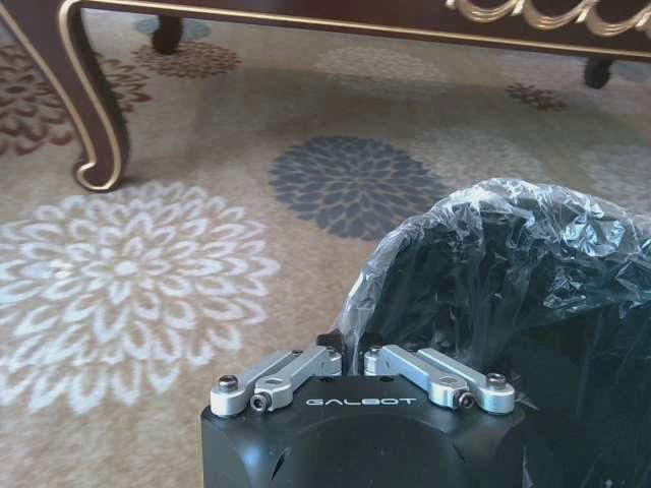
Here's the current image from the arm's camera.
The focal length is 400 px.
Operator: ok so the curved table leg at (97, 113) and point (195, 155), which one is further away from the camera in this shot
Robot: point (195, 155)
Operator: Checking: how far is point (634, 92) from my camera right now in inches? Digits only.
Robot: 60.0
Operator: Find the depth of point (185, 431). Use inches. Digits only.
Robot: 17.9
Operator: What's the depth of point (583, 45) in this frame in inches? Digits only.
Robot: 25.8
